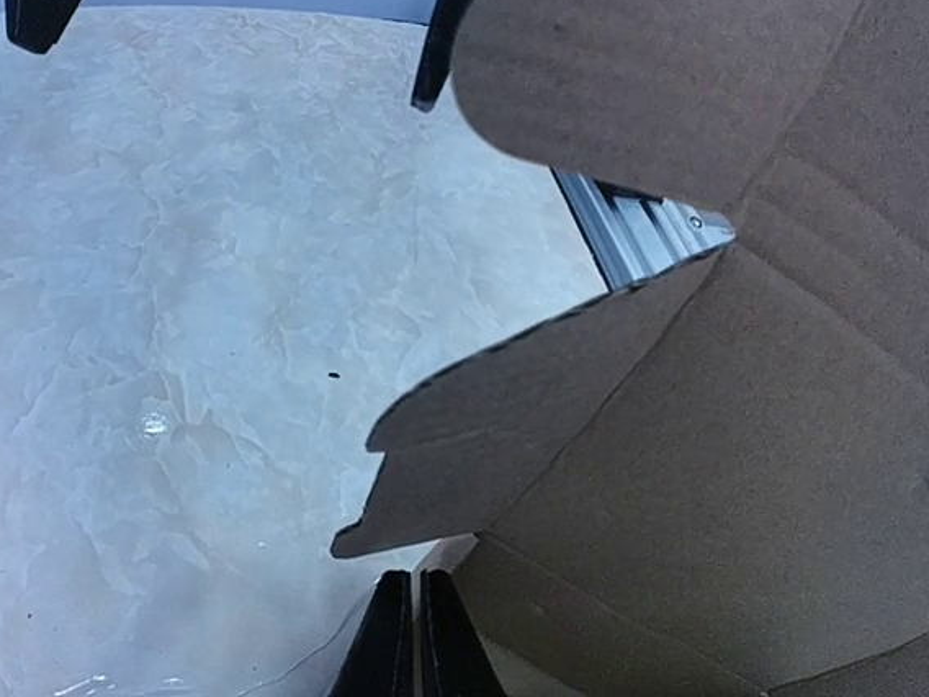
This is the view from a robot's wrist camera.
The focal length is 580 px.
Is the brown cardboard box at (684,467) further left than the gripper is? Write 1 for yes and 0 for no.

0

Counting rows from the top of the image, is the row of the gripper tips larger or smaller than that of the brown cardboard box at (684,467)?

larger

